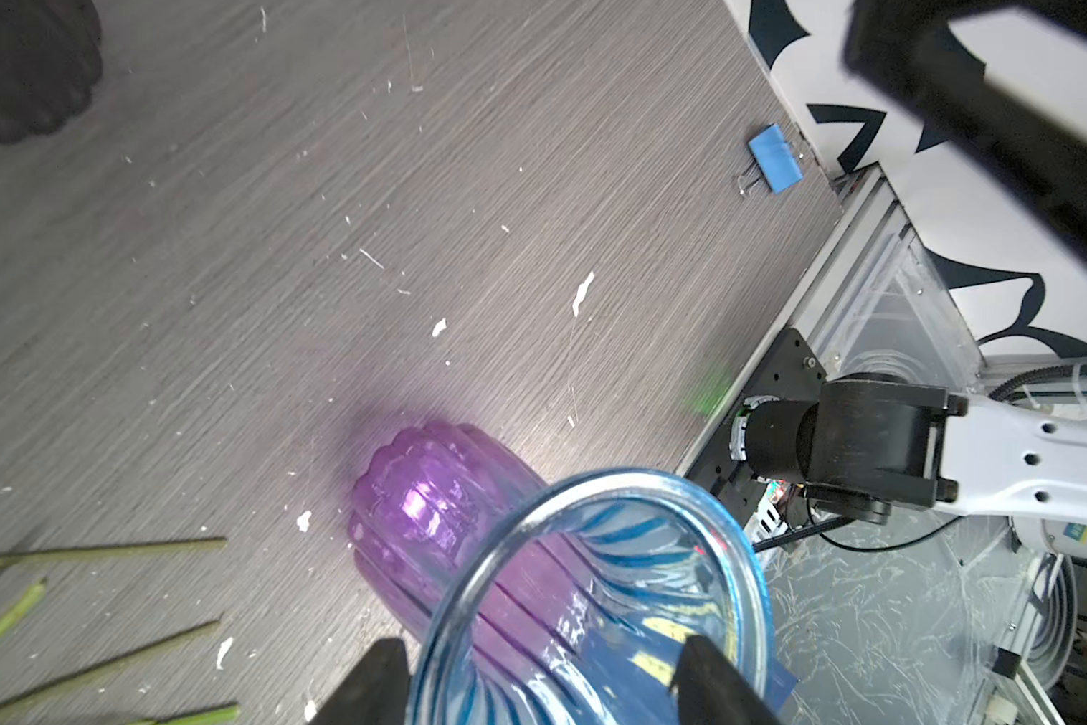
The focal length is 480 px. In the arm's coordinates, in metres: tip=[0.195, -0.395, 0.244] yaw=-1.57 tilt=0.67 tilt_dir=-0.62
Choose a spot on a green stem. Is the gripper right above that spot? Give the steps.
Green stem: pixel (40, 559)
Where the gripper would land: (384, 503)
Offset right in the image ≈ -0.162 m
Offset up in the image ≈ -0.016 m
Image right, in the arm's axes = (cos(yaw), sin(yaw)) = (cos(-1.57), sin(-1.57)) = (0.001, -1.000)
Image up, in the arm's axes = (-sin(yaw), cos(yaw)) = (1.000, 0.001)
Move = offset right × image right + offset up × image up = -0.162 × (0.001, -1.000) + (-0.016) × (1.000, 0.001) = (-0.016, 0.162) m
New position = tip + move = (0.195, -0.395) + (-0.016, 0.162) = (0.179, -0.233) m
Length of the move = √((-0.016)² + 0.162²) = 0.163 m
Lined up (within 0.02 m)? 0.163 ≥ 0.02, so no
